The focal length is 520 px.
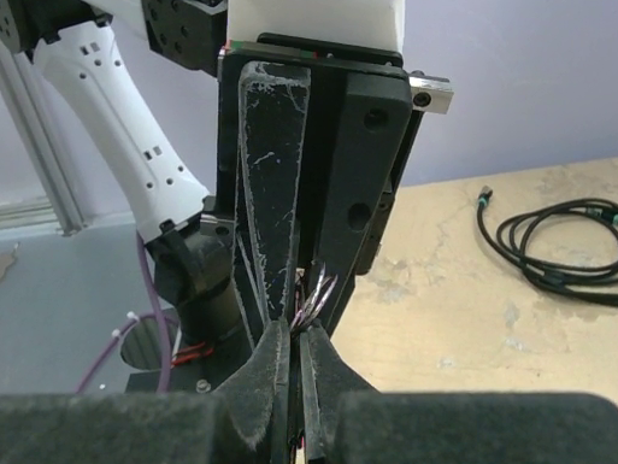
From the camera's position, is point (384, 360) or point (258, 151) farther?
point (384, 360)

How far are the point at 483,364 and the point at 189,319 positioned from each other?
28.6cm

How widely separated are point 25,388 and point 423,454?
606 mm

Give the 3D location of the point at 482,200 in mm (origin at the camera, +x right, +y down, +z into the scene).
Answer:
(230, -42, 696)

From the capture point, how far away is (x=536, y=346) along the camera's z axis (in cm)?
49.8

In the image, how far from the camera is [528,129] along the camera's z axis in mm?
761

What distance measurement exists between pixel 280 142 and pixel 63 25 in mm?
365

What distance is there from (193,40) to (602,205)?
562mm

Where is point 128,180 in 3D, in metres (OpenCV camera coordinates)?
(-0.161, -0.046, 0.463)

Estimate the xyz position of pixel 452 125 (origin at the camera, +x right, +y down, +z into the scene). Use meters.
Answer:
(0.206, -0.153, 0.752)

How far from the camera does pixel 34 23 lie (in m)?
0.418

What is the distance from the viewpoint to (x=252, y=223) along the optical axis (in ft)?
0.560

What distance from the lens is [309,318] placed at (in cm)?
13.6

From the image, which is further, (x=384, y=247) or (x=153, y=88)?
(x=153, y=88)

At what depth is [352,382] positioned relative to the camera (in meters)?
0.091

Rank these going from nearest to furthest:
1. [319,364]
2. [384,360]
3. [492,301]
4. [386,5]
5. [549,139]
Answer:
[319,364], [386,5], [384,360], [492,301], [549,139]

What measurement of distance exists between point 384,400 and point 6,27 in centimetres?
50.9

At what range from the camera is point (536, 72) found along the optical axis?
71.7 centimetres

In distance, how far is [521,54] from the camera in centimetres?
70.2

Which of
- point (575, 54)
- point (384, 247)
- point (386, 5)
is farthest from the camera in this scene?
point (575, 54)

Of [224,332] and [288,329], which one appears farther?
[224,332]

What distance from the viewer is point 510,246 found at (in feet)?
2.046

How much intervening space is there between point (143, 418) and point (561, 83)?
81.5 centimetres
